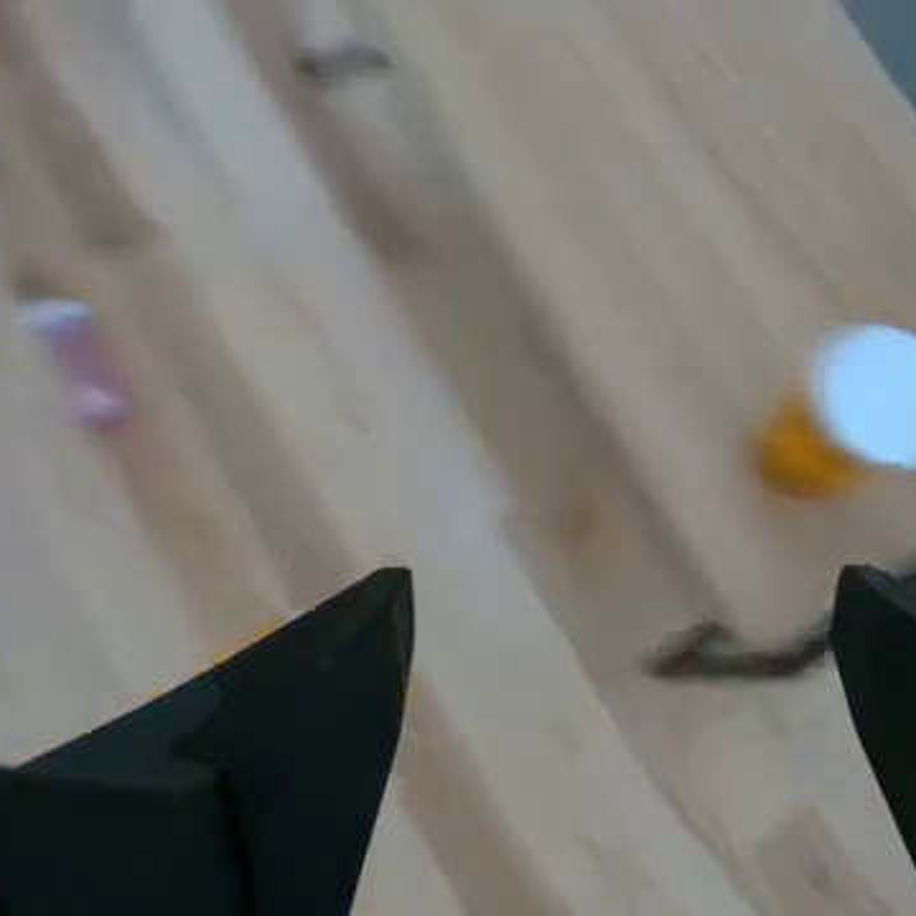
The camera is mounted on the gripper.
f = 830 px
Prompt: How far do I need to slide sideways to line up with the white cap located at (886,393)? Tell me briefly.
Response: Around 92 mm right.

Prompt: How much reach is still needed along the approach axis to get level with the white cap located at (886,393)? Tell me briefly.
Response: Estimated 147 mm.

